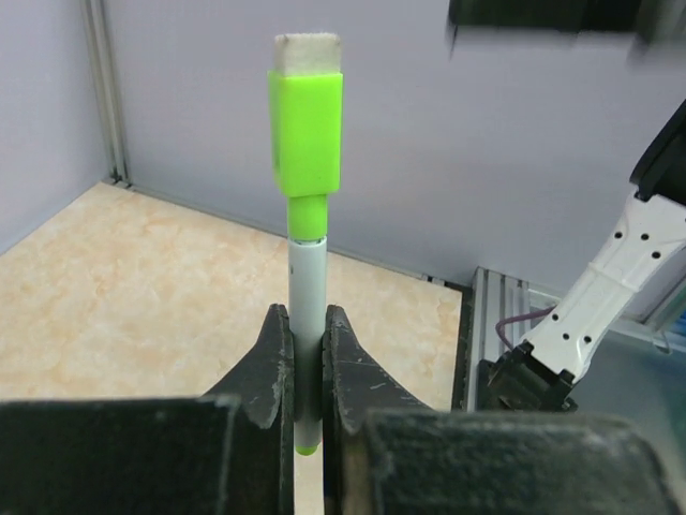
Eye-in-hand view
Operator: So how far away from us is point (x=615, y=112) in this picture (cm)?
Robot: 64.0 cm.
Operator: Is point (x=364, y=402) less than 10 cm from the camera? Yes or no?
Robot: Yes.
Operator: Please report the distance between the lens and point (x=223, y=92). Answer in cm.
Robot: 77.1 cm.
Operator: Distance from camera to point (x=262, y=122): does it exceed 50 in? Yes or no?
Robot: No.
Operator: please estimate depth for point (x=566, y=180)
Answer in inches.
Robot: 28.1 in.
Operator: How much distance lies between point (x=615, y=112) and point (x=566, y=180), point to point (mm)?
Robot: 113 mm.
